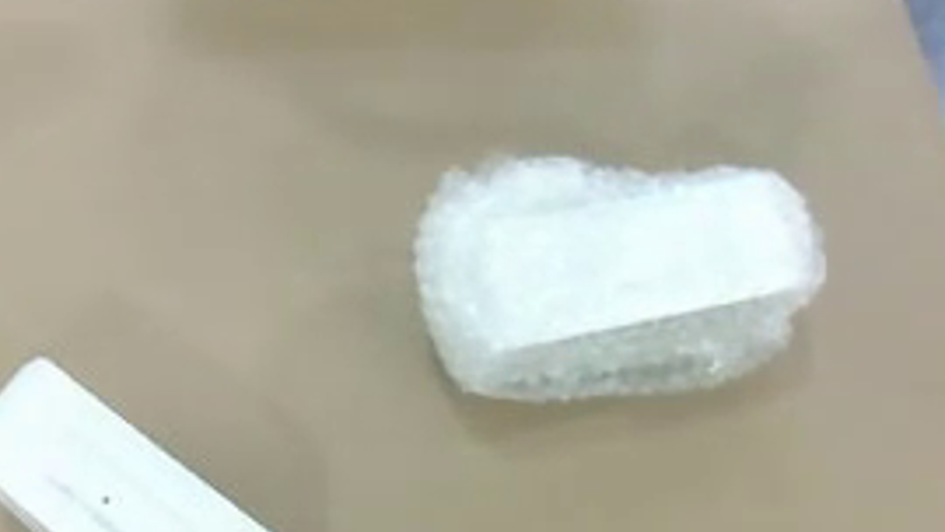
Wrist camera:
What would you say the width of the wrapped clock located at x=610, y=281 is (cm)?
Close to 9.1 cm.
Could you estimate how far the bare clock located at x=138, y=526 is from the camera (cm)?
Roughly 41.7 cm.
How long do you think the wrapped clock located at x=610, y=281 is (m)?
I'd put the wrapped clock located at x=610, y=281 at 0.155 m.
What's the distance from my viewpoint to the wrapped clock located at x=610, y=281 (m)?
About 0.463 m.
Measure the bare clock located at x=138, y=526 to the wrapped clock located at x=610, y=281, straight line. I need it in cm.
Looks like 18.9 cm.
